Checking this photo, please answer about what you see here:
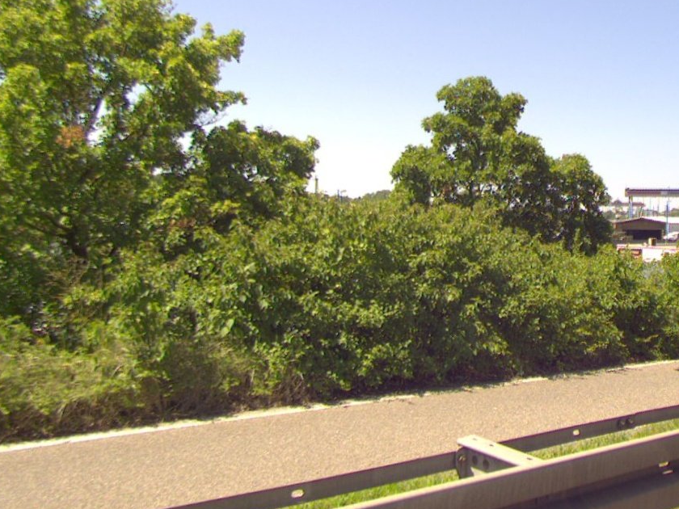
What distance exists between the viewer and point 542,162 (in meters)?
15.0

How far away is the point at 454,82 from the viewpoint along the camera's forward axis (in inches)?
647

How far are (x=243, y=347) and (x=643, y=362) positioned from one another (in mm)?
4569

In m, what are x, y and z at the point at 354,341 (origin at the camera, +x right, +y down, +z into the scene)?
(0.14, 0.71, 6.83)

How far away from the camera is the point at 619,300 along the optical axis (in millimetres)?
8788

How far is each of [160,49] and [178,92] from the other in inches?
22.5

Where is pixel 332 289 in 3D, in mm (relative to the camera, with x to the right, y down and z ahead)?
(-41, 308, 7385)

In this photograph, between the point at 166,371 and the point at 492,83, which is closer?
the point at 166,371

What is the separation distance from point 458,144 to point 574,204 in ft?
11.6

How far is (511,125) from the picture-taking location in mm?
16309

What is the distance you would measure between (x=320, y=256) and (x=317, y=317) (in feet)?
2.17

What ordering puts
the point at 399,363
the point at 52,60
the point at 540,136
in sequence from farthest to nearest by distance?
1. the point at 540,136
2. the point at 52,60
3. the point at 399,363

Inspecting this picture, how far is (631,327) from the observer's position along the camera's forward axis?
9.14 metres

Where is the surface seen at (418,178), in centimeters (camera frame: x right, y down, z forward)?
(153, -141, 1536)

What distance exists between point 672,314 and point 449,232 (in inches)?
138

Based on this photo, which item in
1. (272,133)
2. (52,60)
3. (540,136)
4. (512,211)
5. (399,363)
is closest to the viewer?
(399,363)

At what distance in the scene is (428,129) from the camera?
17.3 m

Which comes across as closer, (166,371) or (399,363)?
(166,371)

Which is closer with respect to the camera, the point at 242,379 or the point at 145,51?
the point at 242,379

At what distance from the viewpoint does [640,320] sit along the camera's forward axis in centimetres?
928

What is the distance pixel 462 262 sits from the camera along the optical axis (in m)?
8.18

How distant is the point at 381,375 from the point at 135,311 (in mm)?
2062

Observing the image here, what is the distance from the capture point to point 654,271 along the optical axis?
10.2m
